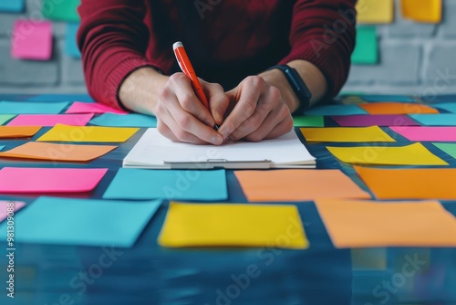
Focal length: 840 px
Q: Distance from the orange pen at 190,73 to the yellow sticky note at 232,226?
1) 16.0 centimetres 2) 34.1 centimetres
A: 2
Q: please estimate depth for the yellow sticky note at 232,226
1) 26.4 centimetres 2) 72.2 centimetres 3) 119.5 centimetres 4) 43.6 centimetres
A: 2
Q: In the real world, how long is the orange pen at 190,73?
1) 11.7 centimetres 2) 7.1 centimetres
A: 1
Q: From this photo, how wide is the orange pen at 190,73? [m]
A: 0.012 metres
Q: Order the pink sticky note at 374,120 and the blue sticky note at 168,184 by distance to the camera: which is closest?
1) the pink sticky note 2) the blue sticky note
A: 2
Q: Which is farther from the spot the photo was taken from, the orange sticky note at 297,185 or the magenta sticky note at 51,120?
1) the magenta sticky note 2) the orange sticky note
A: 1
